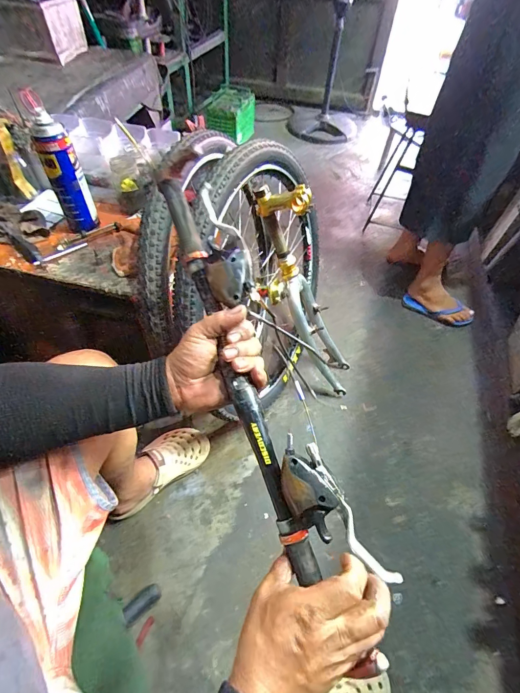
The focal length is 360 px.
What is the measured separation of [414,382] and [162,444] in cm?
79.7

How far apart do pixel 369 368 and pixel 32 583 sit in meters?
1.019

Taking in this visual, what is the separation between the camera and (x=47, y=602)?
0.425 m

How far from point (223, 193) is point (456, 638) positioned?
3.390ft

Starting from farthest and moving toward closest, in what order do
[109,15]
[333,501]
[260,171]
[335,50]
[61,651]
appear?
1. [335,50]
2. [109,15]
3. [260,171]
4. [61,651]
5. [333,501]

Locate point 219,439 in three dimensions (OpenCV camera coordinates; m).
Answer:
(-0.113, 0.262, 1.016)

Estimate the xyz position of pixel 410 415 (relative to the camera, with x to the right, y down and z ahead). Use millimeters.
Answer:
(455, 210, 1103)

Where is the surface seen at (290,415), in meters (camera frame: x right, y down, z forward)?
(0.091, 0.204, 1.072)

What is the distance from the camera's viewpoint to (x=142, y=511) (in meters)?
0.890

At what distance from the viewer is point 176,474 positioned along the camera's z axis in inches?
35.40

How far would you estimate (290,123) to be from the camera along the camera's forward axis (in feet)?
7.840

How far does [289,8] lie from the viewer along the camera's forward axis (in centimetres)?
195.1

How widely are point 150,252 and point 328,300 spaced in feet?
2.778

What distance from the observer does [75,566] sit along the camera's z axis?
0.464m

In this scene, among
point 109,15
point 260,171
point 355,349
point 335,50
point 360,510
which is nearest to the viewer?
point 260,171

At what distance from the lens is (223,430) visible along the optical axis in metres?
1.033

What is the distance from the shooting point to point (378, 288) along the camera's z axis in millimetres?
1584

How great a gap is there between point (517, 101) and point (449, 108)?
0.525ft

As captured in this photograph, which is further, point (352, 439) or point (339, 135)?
point (339, 135)

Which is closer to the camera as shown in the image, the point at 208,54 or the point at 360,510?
the point at 360,510

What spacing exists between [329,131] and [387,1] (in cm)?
62.9

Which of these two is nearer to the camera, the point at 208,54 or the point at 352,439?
the point at 352,439

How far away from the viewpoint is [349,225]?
5.619 feet
